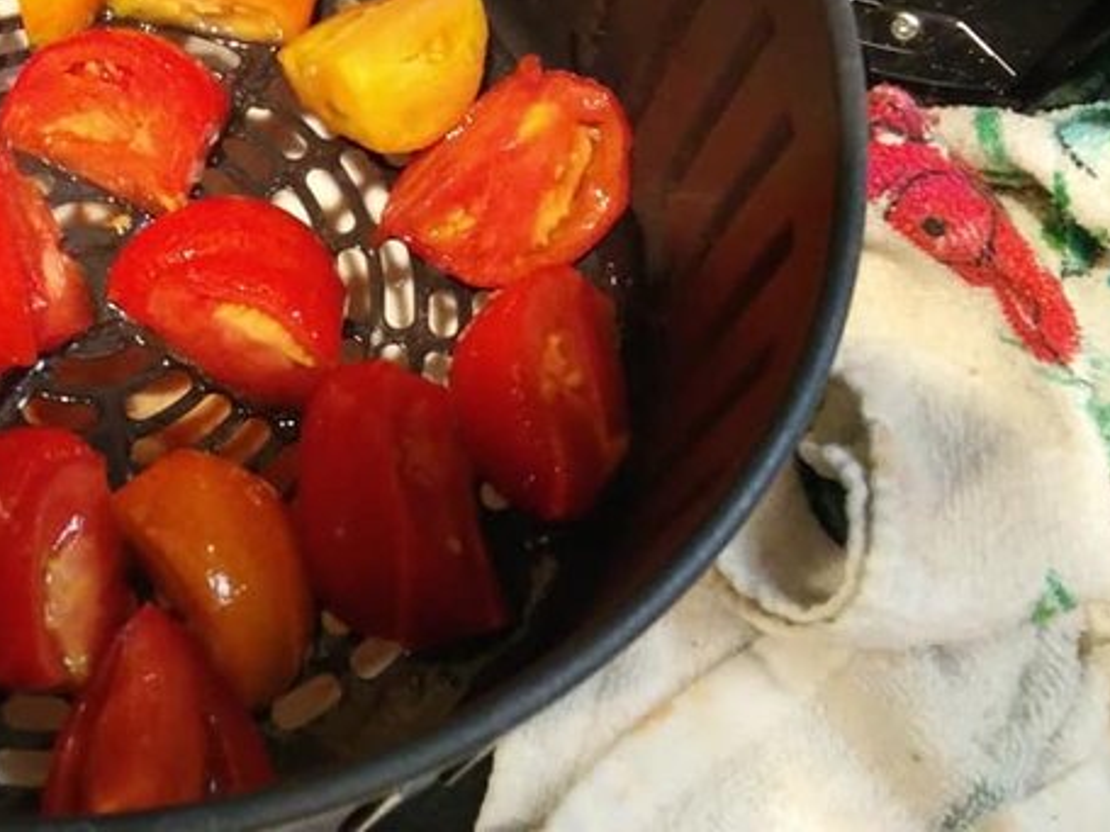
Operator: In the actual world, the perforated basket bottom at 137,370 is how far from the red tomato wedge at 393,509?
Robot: 2.6 inches
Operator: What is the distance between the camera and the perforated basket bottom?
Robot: 19.8 inches
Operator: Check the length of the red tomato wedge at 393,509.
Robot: 2.0 inches
